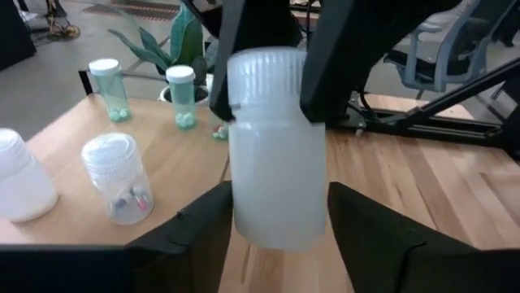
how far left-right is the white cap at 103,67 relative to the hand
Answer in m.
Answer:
Laterally, the white cap at 103,67 lies away from the gripper tips by 0.168 m left.
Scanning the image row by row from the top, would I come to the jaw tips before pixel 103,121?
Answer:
No.
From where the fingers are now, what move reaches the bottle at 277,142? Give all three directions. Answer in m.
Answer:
Measured from the fingertips in the gripper frame, the bottle at 277,142 lies 0.005 m left, 0.028 m up and 0.016 m back.
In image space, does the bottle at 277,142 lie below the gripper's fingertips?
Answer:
No.
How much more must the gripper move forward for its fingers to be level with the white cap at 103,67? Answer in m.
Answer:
The along-axis distance from the fingertips to the white cap at 103,67 works out to 0.174 m.
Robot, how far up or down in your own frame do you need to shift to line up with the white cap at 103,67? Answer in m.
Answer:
To line the gripper up with the white cap at 103,67 in its own frame, it must move 0.042 m up.
